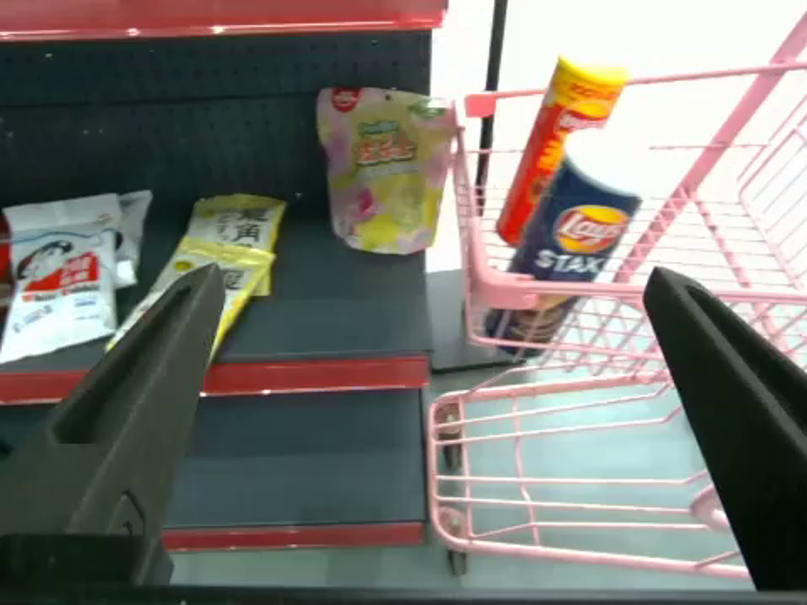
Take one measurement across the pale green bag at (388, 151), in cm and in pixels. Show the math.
Physical span: about 20.4 cm
Opposite edges: (388, 89), (388, 252)
Apparent span = 252 - 89 = 163 px
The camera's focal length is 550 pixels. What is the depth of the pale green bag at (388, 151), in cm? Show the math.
Distance from the camera = focal length * physical span / apparent span = 550 * 20.4 / 163 = 68.8 cm
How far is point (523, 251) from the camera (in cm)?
43.9
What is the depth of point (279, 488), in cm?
95.3
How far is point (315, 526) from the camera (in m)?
0.919
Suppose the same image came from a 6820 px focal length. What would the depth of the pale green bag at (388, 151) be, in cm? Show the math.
Distance from the camera = focal length * physical span / apparent span = 6820 * 20.4 / 163 = 853.5 cm
